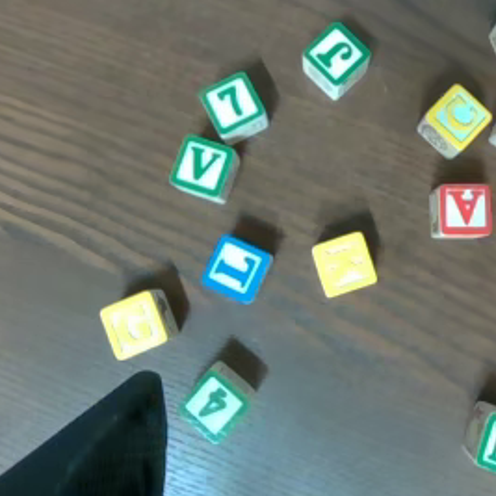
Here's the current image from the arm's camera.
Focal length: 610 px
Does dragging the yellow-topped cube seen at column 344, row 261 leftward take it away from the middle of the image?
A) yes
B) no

B

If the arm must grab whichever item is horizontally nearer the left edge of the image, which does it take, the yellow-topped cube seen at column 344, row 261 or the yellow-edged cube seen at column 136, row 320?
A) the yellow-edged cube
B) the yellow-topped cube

A

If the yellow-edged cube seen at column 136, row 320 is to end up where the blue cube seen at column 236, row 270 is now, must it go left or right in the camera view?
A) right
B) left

A

